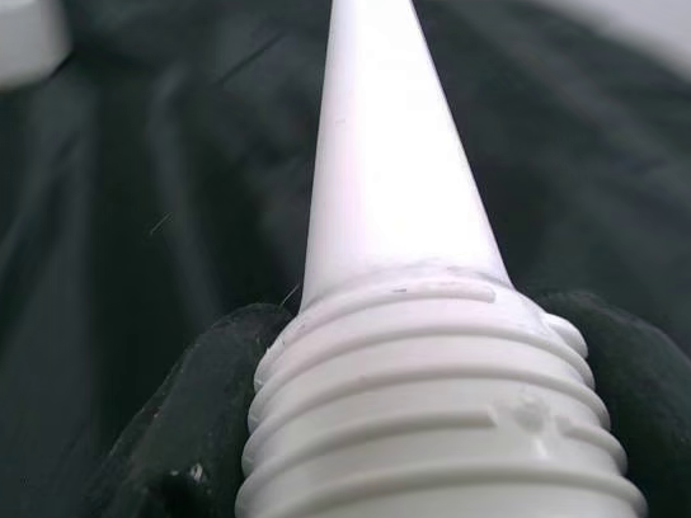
Q1. Tell me the distance from the camera to the surface at (626, 456).
(a) 17.4 cm
(b) 6.3 cm
(c) 10.4 cm
A1. b

Q2. Find the distance between the surface at (422, 76) and the surface at (606, 381).
(a) 0.9 cm
(b) 8.1 cm
(c) 3.9 cm
(d) 1.9 cm
A2. b

Q3. How far from the surface at (565, 494) is the surface at (309, 253)?
(a) 2.8 cm
(b) 5.0 cm
A3. b

Q4. Depth-wise, which is further back, the surface at (565, 494) or the surface at (579, 296)?
(a) the surface at (579, 296)
(b) the surface at (565, 494)
A4. a

Q5. Please give distance of the surface at (626, 456) from the surface at (464, 246).
(a) 15.7 cm
(b) 7.4 cm
(c) 3.5 cm
(d) 33.4 cm
A5. c

Q6. The surface at (309, 253) closer than 6.1 cm to the lens?
(a) No
(b) Yes
A6. a

Q7. Let me know the depth of the surface at (422, 76).
(a) 12.0 cm
(b) 19.9 cm
A7. a

